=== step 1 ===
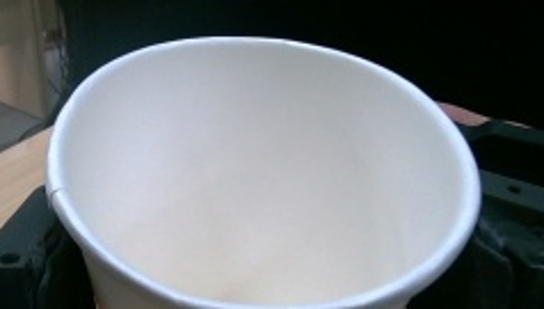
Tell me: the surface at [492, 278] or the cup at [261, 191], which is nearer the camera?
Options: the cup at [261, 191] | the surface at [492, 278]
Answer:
the surface at [492, 278]
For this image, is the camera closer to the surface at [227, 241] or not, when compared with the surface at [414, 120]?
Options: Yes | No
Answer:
No
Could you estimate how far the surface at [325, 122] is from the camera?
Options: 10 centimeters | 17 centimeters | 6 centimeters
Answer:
10 centimeters
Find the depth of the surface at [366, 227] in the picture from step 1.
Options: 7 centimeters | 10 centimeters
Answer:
10 centimeters
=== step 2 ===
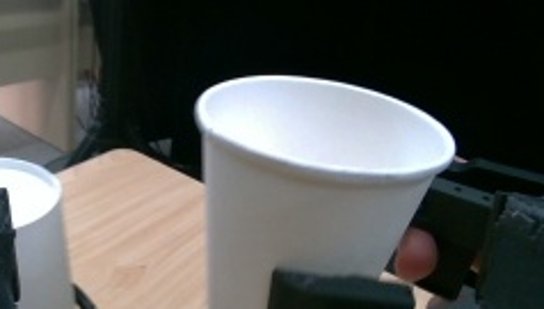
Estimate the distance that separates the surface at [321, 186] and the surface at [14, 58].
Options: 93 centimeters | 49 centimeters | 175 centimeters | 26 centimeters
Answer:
175 centimeters
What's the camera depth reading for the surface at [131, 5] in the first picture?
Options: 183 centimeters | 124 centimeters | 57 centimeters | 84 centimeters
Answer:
124 centimeters
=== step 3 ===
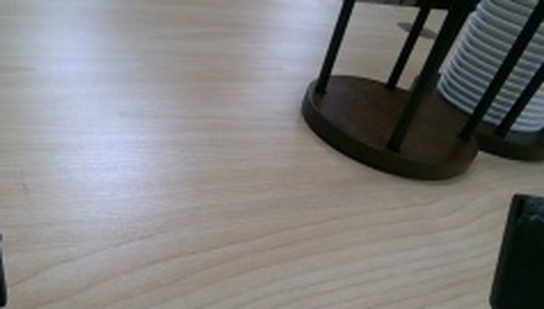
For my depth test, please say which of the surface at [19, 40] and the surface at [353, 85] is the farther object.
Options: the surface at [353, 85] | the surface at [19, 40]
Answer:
the surface at [353, 85]
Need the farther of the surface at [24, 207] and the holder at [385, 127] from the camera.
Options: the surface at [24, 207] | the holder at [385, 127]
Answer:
the holder at [385, 127]
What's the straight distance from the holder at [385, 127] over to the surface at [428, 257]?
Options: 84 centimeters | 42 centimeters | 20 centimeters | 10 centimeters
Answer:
10 centimeters
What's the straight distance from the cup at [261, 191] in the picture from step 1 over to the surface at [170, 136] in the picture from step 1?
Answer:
3 centimeters
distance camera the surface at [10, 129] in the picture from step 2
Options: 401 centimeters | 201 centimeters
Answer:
201 centimeters
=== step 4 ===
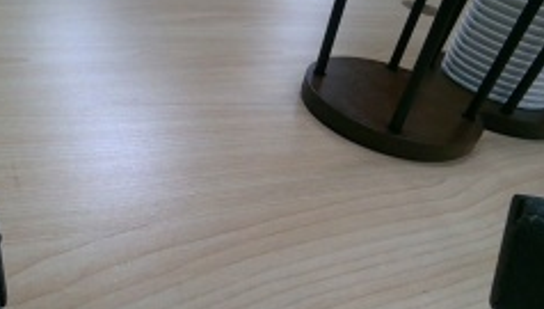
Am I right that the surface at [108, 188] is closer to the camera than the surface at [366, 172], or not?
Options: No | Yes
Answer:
Yes
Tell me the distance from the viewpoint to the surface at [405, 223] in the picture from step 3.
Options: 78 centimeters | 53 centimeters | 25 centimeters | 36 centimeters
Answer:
25 centimeters
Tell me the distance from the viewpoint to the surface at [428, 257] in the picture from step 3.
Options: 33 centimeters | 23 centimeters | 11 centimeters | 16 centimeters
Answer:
23 centimeters
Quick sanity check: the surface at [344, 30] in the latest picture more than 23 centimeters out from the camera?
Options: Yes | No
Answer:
Yes
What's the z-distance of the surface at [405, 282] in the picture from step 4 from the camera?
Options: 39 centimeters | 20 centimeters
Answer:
20 centimeters
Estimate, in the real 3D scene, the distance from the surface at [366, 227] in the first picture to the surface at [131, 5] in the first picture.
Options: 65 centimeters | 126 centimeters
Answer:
126 centimeters
